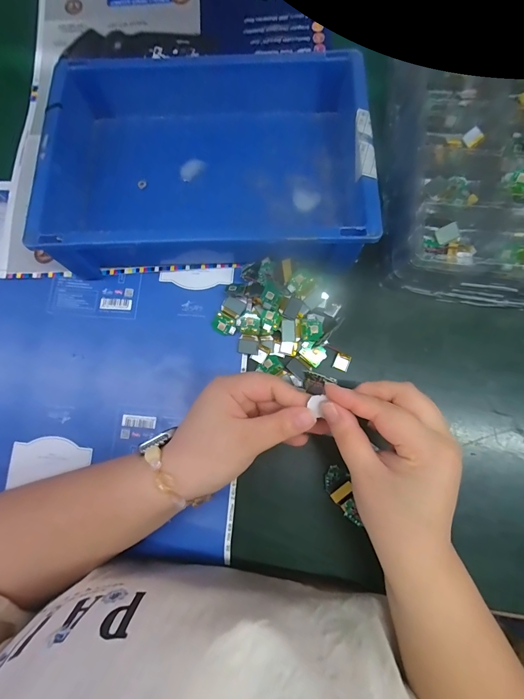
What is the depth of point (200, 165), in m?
0.294
